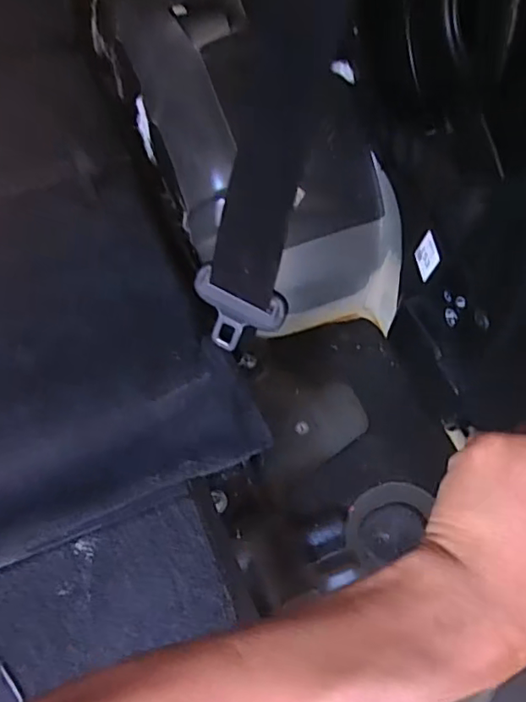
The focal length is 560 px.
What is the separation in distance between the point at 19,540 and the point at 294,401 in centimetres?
32.9

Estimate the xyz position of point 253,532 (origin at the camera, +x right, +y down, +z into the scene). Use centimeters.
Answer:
(-1.0, 19.0, 59.0)

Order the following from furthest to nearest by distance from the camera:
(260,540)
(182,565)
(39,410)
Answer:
1. (260,540)
2. (39,410)
3. (182,565)

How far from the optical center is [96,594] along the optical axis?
17.82 inches

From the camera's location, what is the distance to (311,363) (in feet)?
2.295

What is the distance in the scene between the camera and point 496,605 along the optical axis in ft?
0.706

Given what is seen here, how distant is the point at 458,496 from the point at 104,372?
37.0 centimetres

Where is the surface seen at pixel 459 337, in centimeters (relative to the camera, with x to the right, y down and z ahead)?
(17.1, -1.1, 49.0)

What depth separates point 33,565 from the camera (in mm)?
461

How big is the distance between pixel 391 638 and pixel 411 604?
0.016 m

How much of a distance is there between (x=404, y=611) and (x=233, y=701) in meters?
0.072

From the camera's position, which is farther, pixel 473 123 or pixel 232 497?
pixel 232 497

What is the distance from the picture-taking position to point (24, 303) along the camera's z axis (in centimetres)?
55.3

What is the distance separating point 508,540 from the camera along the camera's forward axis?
22.4 cm

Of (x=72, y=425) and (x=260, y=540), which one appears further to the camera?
(x=260, y=540)

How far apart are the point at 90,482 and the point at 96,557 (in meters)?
0.065

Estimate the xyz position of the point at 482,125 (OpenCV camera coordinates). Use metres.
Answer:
(0.155, -0.159, 0.398)

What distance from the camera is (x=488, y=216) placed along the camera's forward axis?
0.420 m

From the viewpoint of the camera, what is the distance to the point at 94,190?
0.629m

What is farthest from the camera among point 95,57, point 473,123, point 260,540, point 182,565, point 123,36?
point 95,57

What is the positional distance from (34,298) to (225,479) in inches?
10.72

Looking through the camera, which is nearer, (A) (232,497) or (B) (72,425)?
(B) (72,425)

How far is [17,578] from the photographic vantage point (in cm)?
45.5
